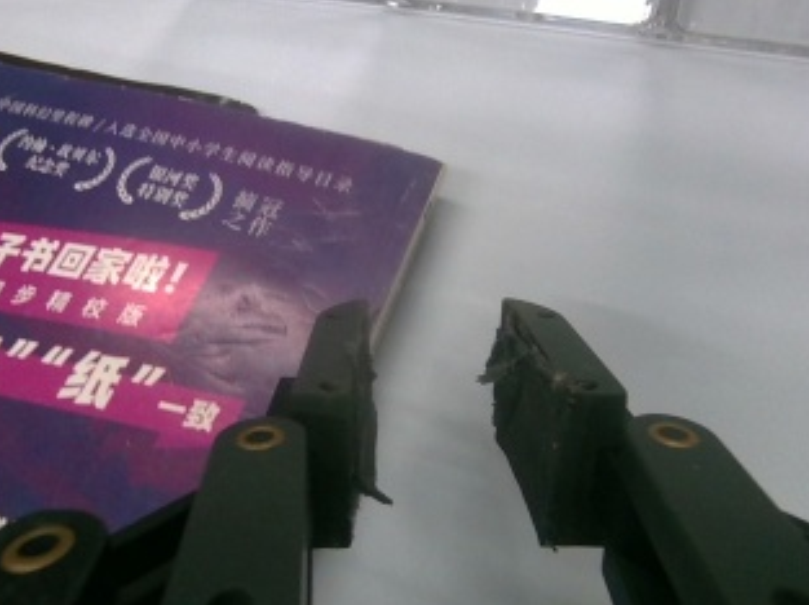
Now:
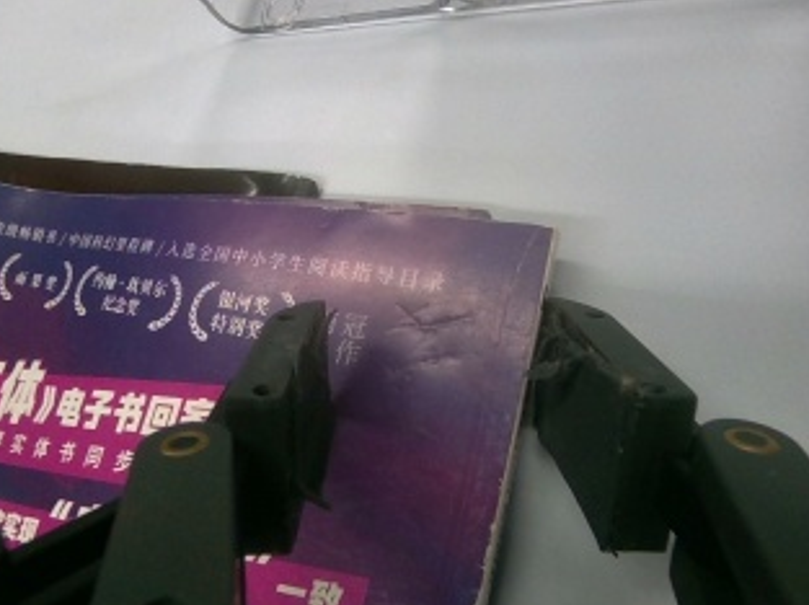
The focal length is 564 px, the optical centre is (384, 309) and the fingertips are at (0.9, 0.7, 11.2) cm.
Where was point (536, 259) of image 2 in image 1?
[426, 182]
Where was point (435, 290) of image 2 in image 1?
[343, 191]
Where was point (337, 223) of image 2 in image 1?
[272, 130]
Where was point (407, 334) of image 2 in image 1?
[314, 219]
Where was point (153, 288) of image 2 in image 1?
[86, 156]
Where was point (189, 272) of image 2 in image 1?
[125, 148]
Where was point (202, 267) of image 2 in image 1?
[139, 145]
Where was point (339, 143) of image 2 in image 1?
[283, 86]
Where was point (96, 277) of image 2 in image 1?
[24, 139]
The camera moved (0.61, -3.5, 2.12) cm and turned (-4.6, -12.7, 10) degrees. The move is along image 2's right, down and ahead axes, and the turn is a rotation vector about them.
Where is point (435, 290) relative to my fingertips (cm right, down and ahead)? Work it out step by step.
Match in image 1: (343, 191)
Lens distortion: small
Without the rotation = (343, 191) rotated by (4.6, 12.7, -10) degrees = (444, 140)
Parallax in y = 140 - 290 = -150 px
Pixels from centre = 140 - 309 = -169 px
Depth = (focal length * move down - pixels from centre * move ahead) / parallax = (564 * (-3.5) - (-169) * 2.12) / (-150) = (-1974 - (-358.28)) / (-150) = -1615.72 / (-150) = 10.8 cm
Right of the camera = (x - centre x) * depth / focal length = (435 - 384) * 10.8 / 564 = 1.0 cm
Down from the camera = (y - centre y) * depth / focal length = (290 - 309) * 10.8 / 564 = -0.4 cm
From the fingertips = (right, down, depth) - fingertips = (1.0, -0.4, 10.8) - (0.9, 0.7, 11.2) = (0.1, -1.1, -0.4) cm
Between the fingers? maybe
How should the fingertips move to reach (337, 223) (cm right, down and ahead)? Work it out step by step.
Match in image 1: (272, 130)
Lens distortion: small
Without the rotation = (272, 130) rotated by (4.6, 12.7, -10) degrees = (363, 96)
Parallax in y = 96 - 223 = -127 px
Pixels from centre = 96 - 309 = -213 px
Depth = (focal length * move down - pixels from centre * move ahead) / parallax = (564 * (-3.5) - (-213) * 2.12) / (-127) = (-1974 - (-451.56)) / (-127) = -1522.44 / (-127) = 12.0 cm
Right of the camera = (x - centre x) * depth / focal length = (337 - 384) * 12.0 / 564 = -1.0 cm
Down from the camera = (y - centre y) * depth / focal length = (223 - 309) * 12.0 / 564 = -1.8 cm
From the fingertips = (right, down, depth) - fingertips = (-1.0, -1.8, 12.0) - (0.9, 0.7, 11.2) = (-1.9, -2.5, 0.8) cm
Between the fingers? no
